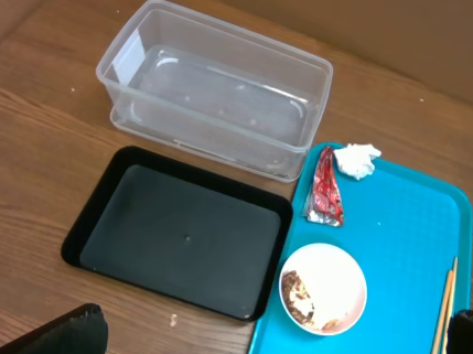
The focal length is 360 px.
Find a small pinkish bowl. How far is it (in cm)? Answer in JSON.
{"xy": [325, 267], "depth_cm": 51.3}
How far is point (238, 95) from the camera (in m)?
0.635
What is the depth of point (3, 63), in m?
0.580
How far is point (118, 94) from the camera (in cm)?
50.6
